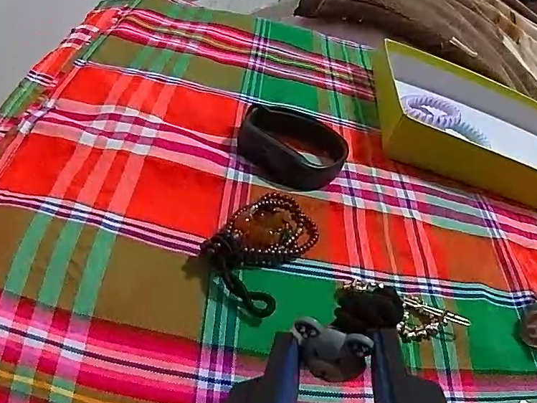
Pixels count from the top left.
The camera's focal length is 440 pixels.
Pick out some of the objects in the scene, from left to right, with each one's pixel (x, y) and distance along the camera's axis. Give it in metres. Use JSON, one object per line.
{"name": "black wristband", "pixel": [262, 128], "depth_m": 0.261}
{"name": "beaded bracelet", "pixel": [272, 230], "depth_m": 0.203}
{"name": "purple coil hair tie", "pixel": [440, 112], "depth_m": 0.347}

